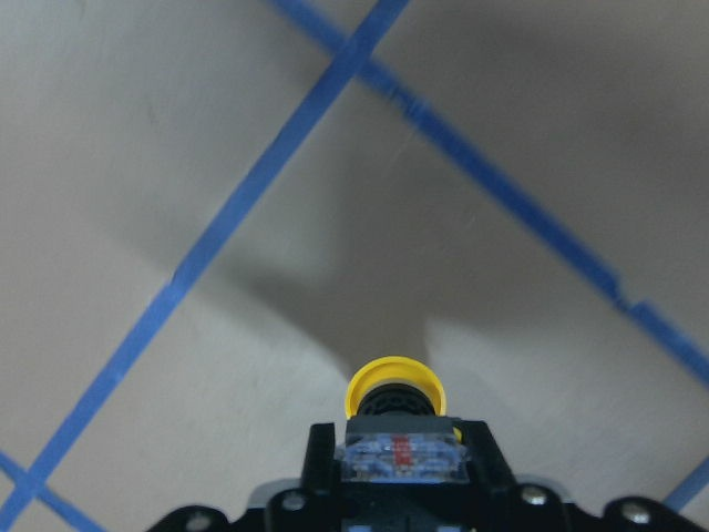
With the surface at (x=682, y=142) set to zero depth, the surface at (x=91, y=443) sits at 0.03 meters.
Measured from the camera, the surface at (x=157, y=478) is 0.24 meters away.
The straight-line distance between the surface at (x=497, y=380) and the surface at (x=157, y=478) is 0.16 meters.
The image puts the surface at (x=542, y=23) at a depth of 0.20 meters.
In camera coordinates, the surface at (x=40, y=227) has a depth of 0.22 meters.
From the lens, the surface at (x=497, y=380) is about 0.23 meters away.
As far as I can tell, the surface at (x=442, y=246) is 0.22 meters from the camera.
